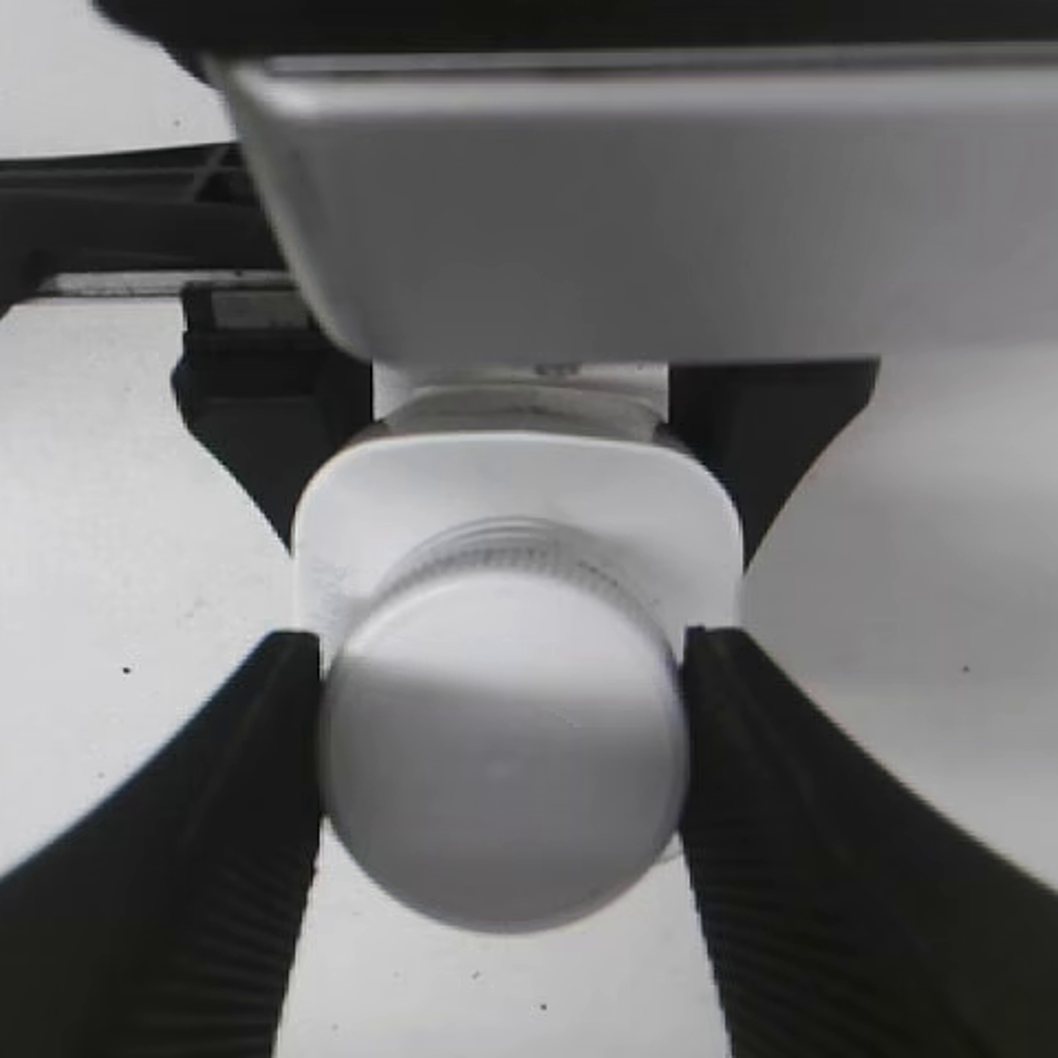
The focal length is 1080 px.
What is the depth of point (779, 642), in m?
0.230
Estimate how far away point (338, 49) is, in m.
0.062
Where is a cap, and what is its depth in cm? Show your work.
Pixel: (503, 774)
Edge pixels: (504, 530), (504, 931)
Apparent size = 931 − 530 = 401 px
Real size ≈ 4.0 cm
Distance from the camera = focal length × real size ÷ apparent size = 1080 × 4.0 ÷ 401 = 10.8 cm
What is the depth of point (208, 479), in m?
0.230
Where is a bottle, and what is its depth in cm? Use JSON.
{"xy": [512, 497], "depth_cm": 12.7}
